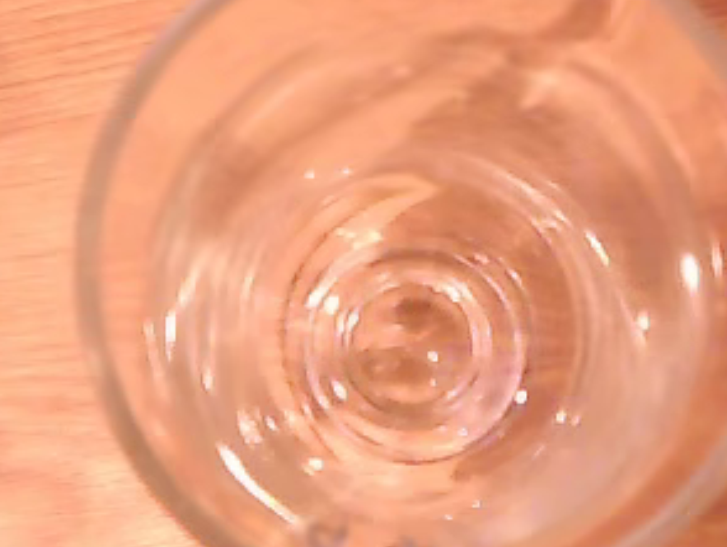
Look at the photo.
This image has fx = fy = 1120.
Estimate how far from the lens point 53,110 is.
The depth of point 53,110 is 0.232 m.
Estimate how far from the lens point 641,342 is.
The depth of point 641,342 is 0.145 m.
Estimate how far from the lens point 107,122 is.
The depth of point 107,122 is 0.225 m.
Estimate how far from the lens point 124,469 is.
The depth of point 124,469 is 0.218 m.
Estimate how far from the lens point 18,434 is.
The depth of point 18,434 is 0.222 m.
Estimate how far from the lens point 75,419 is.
The depth of point 75,419 is 0.221 m.
